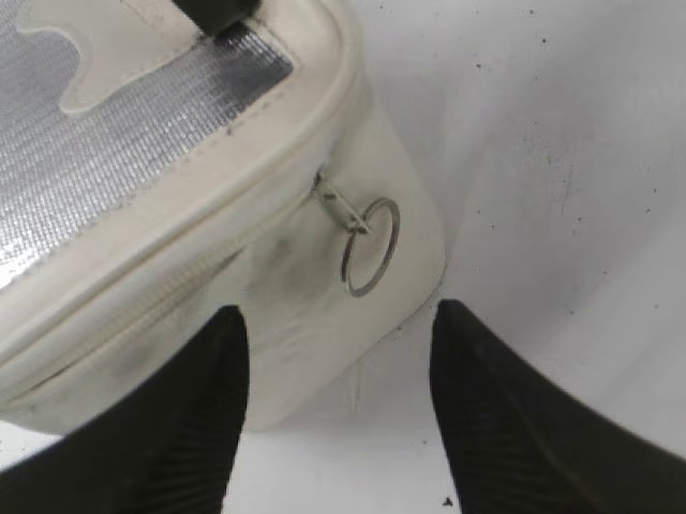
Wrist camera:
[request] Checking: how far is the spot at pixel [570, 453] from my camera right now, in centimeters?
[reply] about 6.6 centimeters
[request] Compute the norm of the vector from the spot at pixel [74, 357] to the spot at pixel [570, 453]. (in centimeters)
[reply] about 9.8 centimeters
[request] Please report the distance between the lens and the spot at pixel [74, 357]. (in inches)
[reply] about 4.5 inches
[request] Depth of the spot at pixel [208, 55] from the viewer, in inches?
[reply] about 5.3 inches
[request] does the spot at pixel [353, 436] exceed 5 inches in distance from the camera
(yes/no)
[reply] yes
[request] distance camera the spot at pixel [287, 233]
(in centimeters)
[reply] about 13.4 centimeters
